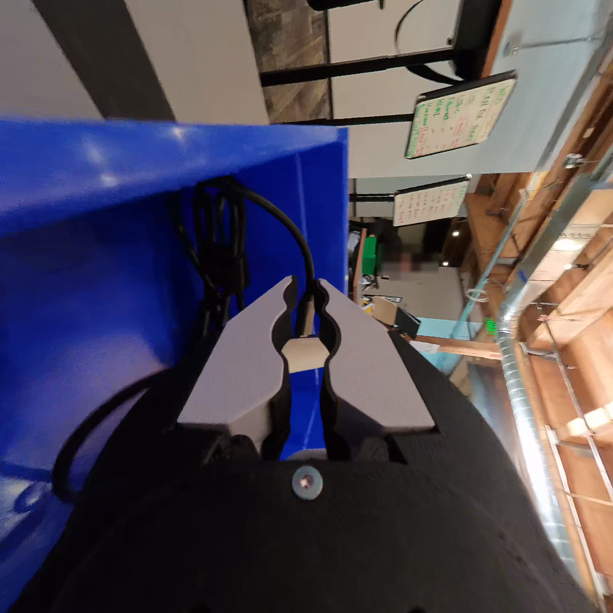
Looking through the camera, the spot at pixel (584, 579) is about 221.2 cm away.
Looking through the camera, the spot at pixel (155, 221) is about 14.1 cm away.
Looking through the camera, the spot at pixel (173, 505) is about 4.6 cm away.
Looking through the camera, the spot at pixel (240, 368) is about 7.9 cm away.
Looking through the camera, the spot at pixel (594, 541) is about 254.2 cm away.
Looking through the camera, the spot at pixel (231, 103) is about 20.4 cm away.
